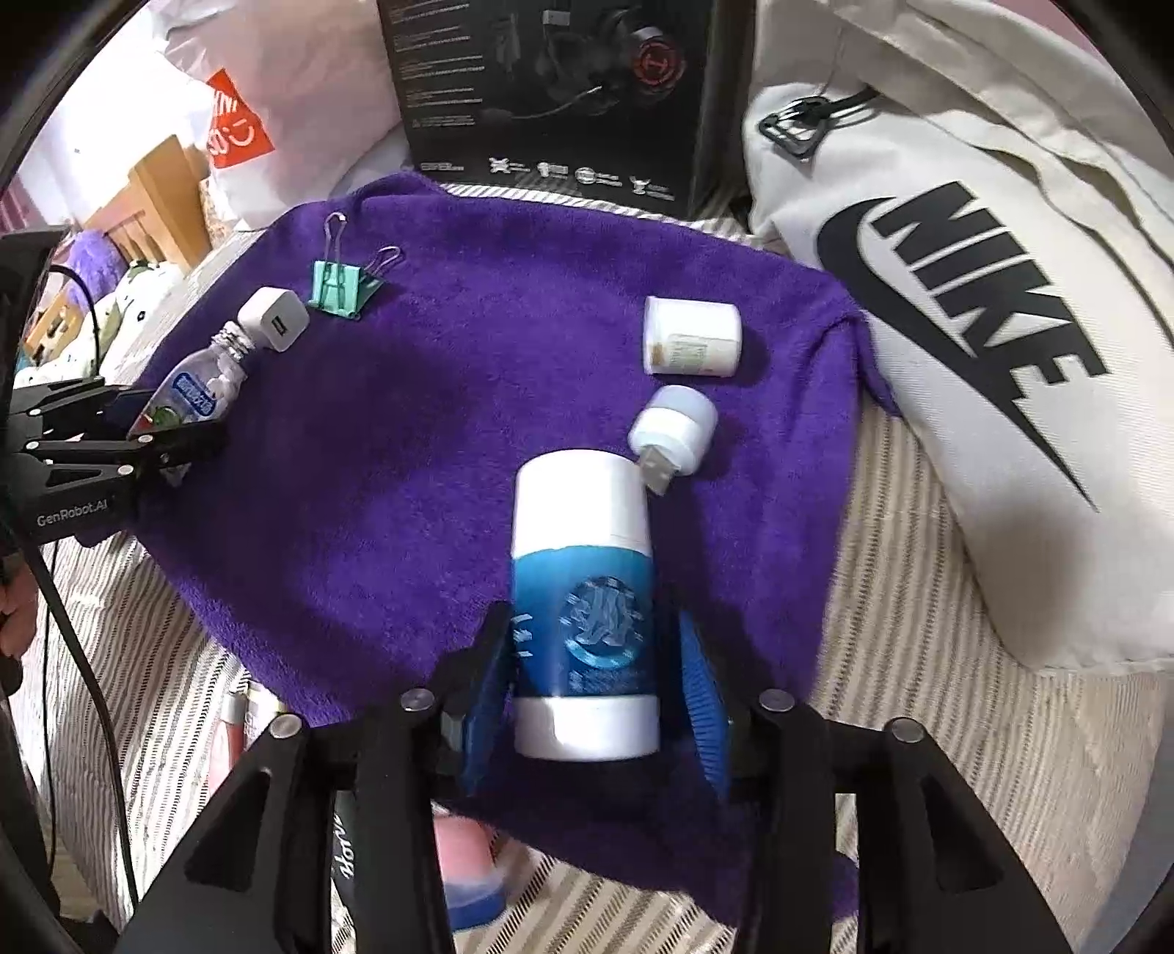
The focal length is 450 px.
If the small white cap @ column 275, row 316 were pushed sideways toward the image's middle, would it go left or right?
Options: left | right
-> right
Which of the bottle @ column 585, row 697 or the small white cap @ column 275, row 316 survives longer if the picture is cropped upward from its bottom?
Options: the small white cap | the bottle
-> the small white cap
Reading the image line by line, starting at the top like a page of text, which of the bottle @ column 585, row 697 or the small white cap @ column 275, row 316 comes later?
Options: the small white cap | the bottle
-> the bottle
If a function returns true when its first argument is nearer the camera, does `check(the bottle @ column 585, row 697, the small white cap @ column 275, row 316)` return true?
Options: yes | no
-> yes
